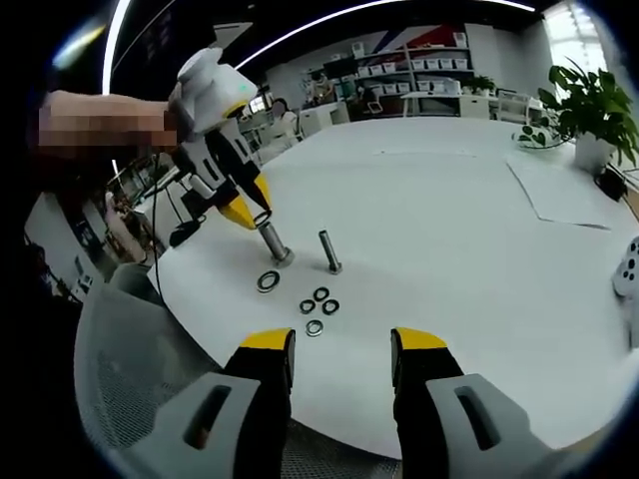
Seen from the camera, the point at (480, 339) lies at a depth of 140 millimeters.
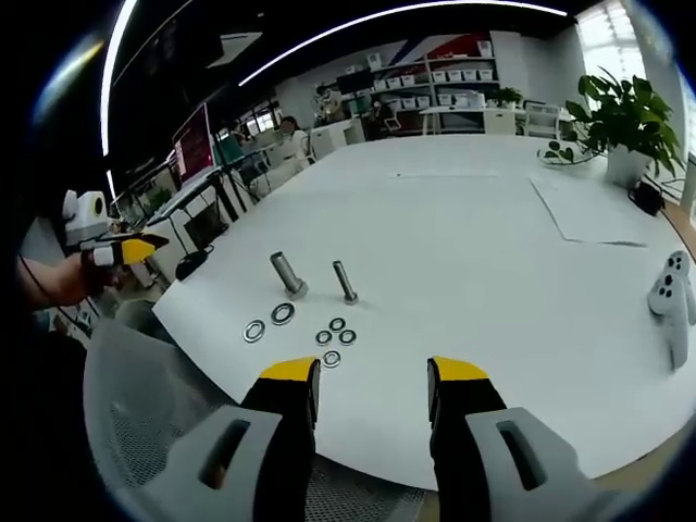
Seen from the camera, the thinner stud seen at (344, 282) lies at a depth of 255 millimeters.
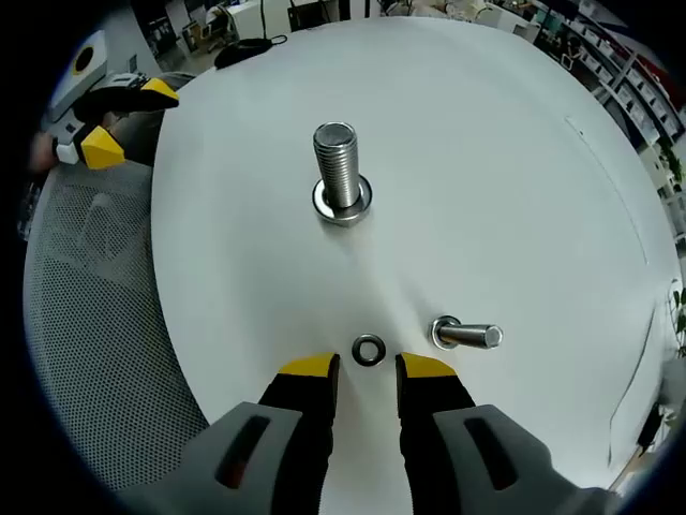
Seen from the camera, the stud seen at (341, 177) lies at a depth of 107 millimeters.
